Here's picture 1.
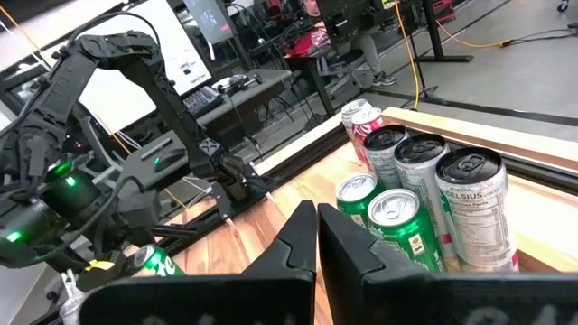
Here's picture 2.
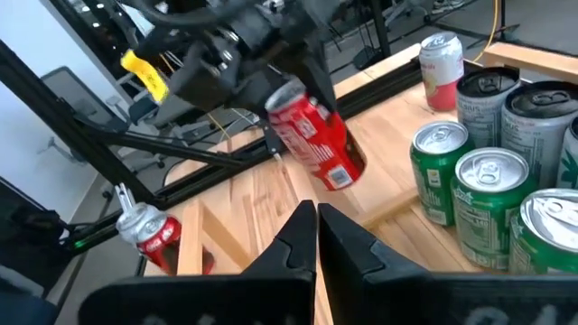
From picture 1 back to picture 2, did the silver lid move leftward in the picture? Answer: no
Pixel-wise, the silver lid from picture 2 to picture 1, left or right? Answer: left
